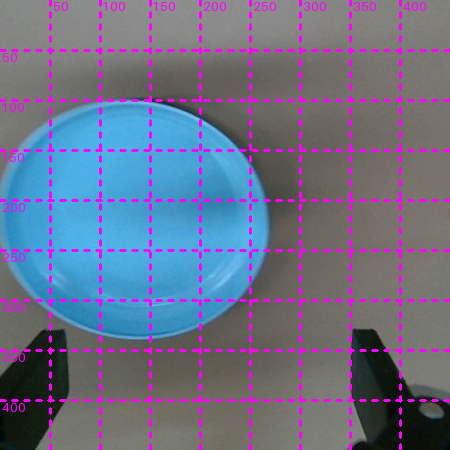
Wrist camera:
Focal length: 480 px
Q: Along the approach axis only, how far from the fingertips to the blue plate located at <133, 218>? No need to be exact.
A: Something like 8 inches.
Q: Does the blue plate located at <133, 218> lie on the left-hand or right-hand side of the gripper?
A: Should be left.
